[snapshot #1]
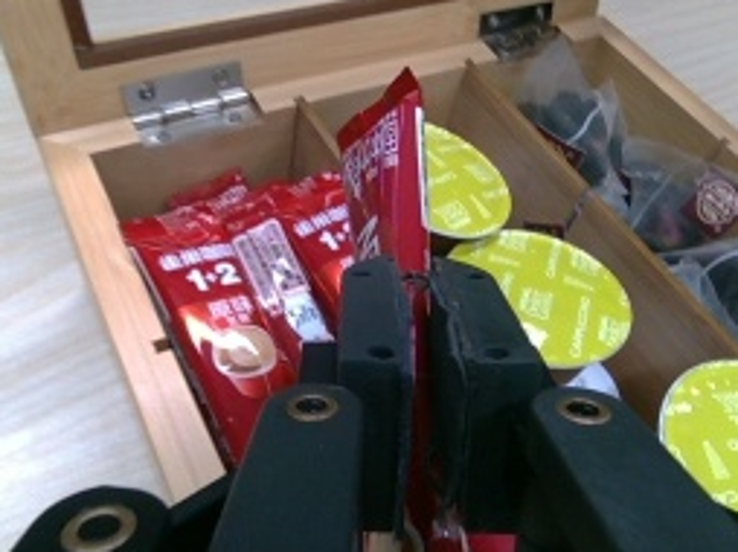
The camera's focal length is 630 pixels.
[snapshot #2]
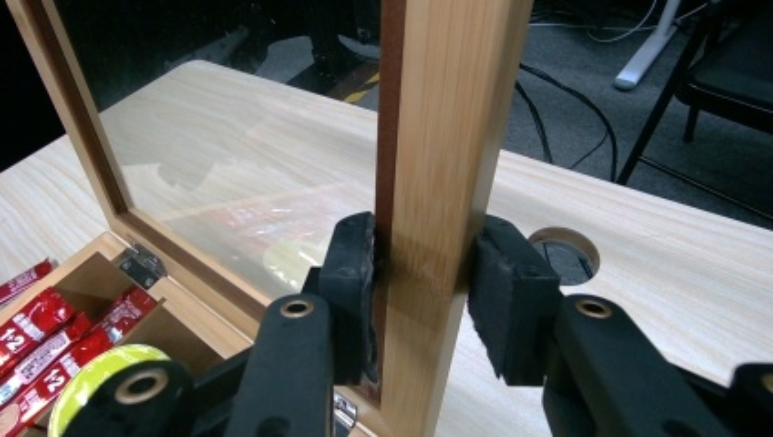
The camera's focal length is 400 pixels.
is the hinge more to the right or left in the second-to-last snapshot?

Left

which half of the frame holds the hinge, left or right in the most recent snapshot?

Left

